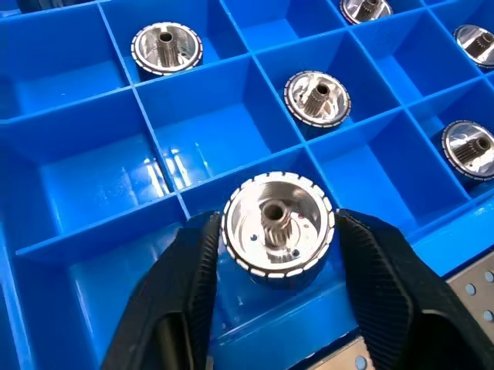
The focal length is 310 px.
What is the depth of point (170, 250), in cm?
7.6
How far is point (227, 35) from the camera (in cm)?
16.9
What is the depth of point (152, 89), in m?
0.141
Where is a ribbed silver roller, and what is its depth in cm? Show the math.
Pixel: (279, 217)
Endpoints: (258, 281), (295, 174)
Size in pixels = √((295 - 258)² + (281 - 174)²) = 113 px
Physical size ≈ 3.8 cm
Distance from the camera = focal length × physical size / size in pixels = 310 × 3.8 / 113 = 10.4 cm
